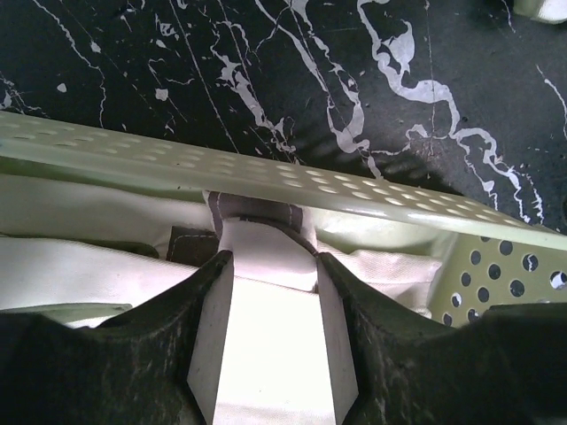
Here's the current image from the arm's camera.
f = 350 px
Point (x=367, y=251) appears at a camera distance of 20.6 centimetres.
Point (x=242, y=81) has a depth from the camera of 17.6 centimetres.
Point (x=100, y=191) lies at a distance from point (x=82, y=271) of about 4.3 centimetres.
Point (x=100, y=191) lies at roughly 18.6 centimetres from the camera.
The distance between the camera and point (x=72, y=230) comes out to 18.7 centimetres.
